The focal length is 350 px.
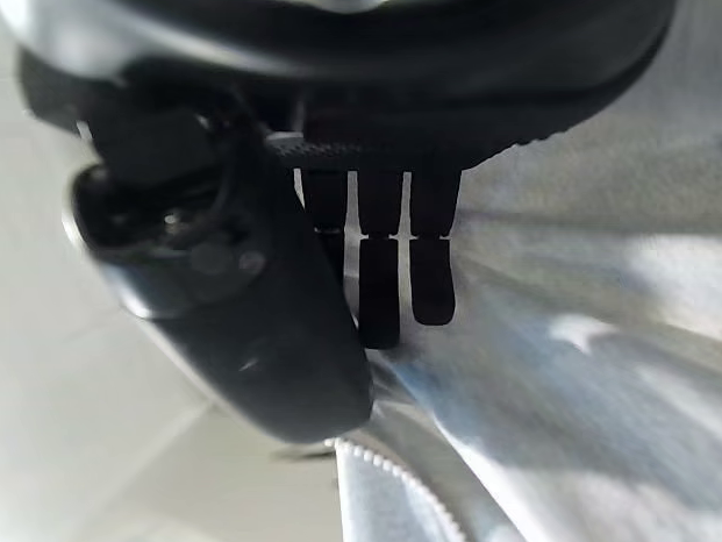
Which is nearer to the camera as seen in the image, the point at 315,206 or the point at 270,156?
the point at 270,156

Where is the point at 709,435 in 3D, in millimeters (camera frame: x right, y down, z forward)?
(88, 42, 87)

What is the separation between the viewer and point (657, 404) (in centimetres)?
9.6

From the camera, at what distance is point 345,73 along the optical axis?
51 mm

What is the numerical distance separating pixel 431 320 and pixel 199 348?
74 mm

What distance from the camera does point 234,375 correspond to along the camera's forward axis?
0.217 ft

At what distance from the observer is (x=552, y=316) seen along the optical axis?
0.11m

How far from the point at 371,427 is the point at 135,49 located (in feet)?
0.33

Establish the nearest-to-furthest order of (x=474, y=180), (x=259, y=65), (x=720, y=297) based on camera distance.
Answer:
(x=259, y=65)
(x=720, y=297)
(x=474, y=180)

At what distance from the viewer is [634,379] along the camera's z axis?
0.329ft

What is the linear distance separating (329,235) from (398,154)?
1.72 inches

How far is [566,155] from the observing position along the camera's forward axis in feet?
0.37

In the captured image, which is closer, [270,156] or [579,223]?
[270,156]

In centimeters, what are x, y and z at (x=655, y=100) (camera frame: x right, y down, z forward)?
(8.2, -4.8, 10.0)

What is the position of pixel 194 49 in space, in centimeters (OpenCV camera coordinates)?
(-2.1, -2.8, 4.6)

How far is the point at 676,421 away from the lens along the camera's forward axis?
9.3cm

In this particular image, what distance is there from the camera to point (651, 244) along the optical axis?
103mm

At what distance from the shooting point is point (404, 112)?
5.9cm

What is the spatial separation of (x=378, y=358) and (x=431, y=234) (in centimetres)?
4.5

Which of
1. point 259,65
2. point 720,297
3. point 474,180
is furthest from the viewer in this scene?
point 474,180

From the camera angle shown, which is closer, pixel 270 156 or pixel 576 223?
pixel 270 156

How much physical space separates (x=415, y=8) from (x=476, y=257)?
87mm

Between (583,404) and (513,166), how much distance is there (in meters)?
0.08
